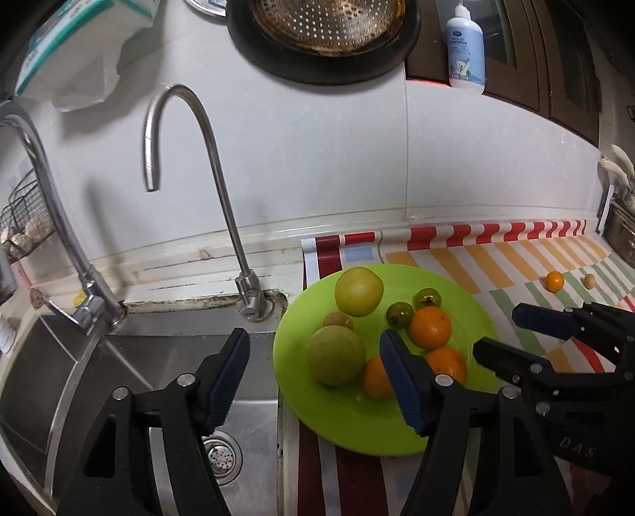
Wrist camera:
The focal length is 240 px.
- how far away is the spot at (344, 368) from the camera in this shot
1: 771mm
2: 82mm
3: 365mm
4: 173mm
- 4
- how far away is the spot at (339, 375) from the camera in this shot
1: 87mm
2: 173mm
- 2
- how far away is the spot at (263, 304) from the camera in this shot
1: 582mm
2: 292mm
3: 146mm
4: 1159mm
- 2
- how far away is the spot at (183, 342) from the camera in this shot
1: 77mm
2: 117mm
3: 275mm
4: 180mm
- 3
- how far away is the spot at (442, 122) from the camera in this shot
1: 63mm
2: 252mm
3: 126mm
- 2
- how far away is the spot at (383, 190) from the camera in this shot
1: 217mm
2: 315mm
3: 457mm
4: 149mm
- 2
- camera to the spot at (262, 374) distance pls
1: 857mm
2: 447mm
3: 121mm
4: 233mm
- 4
